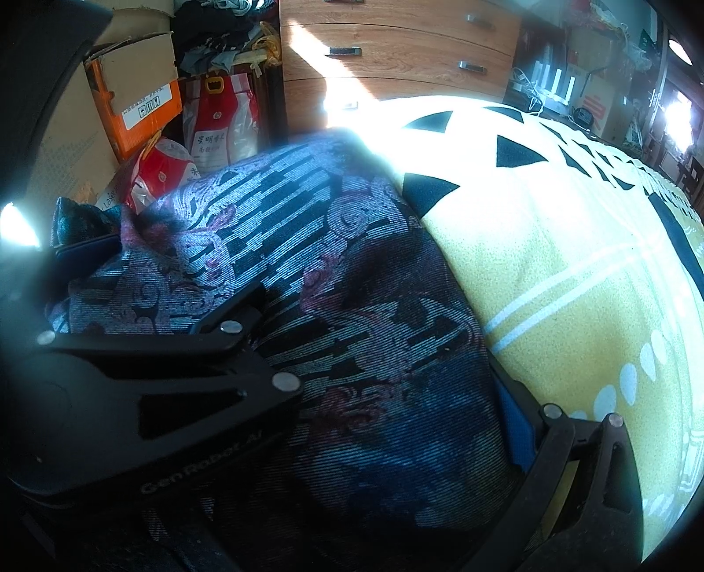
The 3D distance between the surface at x=265, y=309 and the surface at x=516, y=100 comes to 134 centimetres.
Relative to the camera, the surface at x=265, y=309 sits at a depth of 11 centimetres.
The real-world distance between the surface at x=494, y=445 and the surface at x=458, y=315 is approximately 6 centimetres.
The depth at the surface at x=516, y=100 is 83 centimetres.
